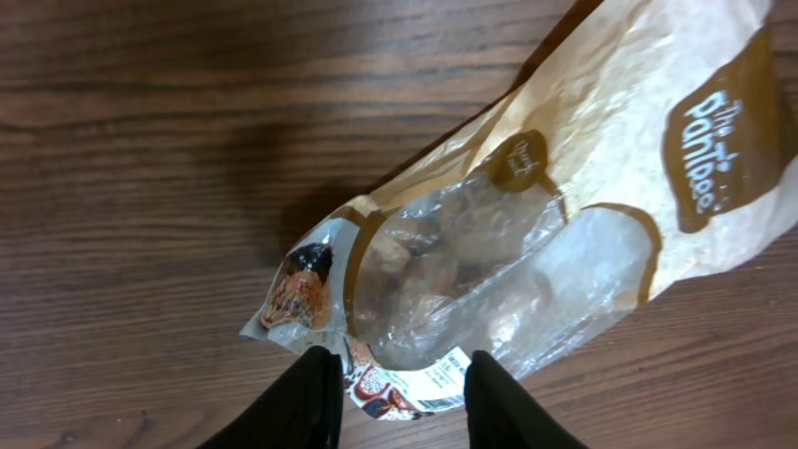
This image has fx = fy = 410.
<question>Distance and direction, both horizontal and vertical, from the gripper's aim to the packet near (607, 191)?</question>
<answer>7.5 centimeters to the right, 1.9 centimeters up</answer>
<question>How deep is the packet relative to the fingertips, in the gripper's pointing direction?</question>
<answer>6.6 centimeters</answer>
